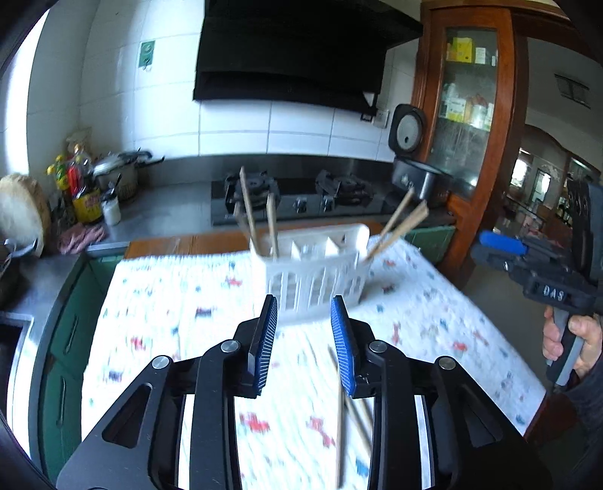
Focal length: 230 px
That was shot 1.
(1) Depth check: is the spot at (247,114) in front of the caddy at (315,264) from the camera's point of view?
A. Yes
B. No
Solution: B
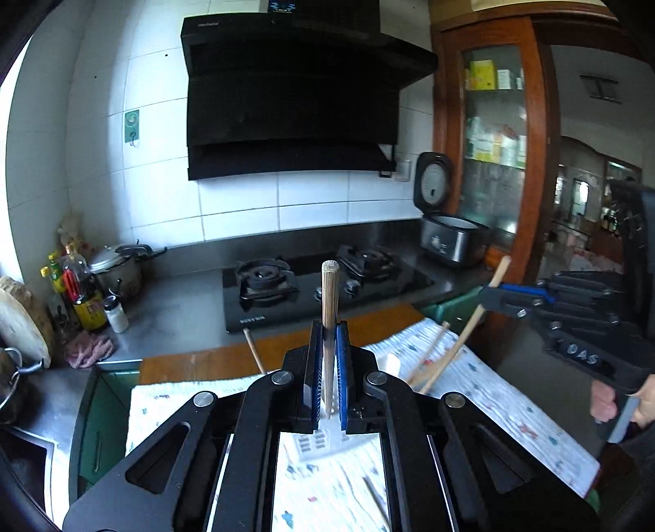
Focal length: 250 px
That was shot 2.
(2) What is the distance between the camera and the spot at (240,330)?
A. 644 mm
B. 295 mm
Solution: A
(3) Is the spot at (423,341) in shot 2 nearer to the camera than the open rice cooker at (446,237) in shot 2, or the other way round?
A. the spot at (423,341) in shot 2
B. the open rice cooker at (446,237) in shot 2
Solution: A
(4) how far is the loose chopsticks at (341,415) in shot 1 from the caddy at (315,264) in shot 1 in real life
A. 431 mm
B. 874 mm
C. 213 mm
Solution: C
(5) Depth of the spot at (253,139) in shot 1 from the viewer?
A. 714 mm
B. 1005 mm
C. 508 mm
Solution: B
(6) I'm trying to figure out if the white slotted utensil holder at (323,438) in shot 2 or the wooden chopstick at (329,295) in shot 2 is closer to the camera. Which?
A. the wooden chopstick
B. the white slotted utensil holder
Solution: A
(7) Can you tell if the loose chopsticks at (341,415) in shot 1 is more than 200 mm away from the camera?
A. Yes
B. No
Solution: A
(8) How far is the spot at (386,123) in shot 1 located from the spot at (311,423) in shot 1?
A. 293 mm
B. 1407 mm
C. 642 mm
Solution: B
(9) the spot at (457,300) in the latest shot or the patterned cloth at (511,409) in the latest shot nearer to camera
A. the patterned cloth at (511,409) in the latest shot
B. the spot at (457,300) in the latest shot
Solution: A
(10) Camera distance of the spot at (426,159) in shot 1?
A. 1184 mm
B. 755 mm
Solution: A
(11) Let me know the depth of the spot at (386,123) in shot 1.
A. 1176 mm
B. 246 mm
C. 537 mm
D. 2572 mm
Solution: A
